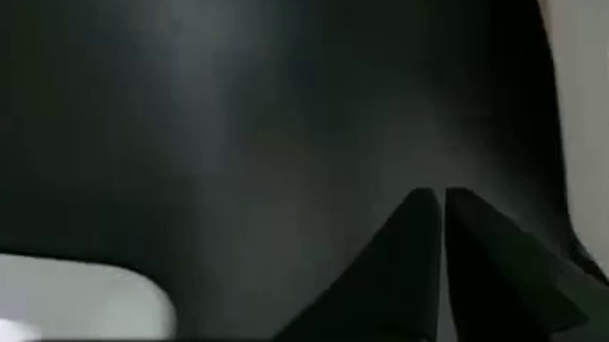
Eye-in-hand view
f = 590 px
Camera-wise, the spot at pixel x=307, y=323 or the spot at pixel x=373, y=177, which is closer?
The spot at pixel x=307, y=323.
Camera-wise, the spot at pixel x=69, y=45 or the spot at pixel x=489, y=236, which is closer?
The spot at pixel x=489, y=236.
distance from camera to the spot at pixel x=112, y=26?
24.1 centimeters.
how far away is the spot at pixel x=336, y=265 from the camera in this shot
26.0 centimeters.
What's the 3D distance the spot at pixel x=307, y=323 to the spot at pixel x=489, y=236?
3.1 centimeters.
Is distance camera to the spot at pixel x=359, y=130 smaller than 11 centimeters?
No.
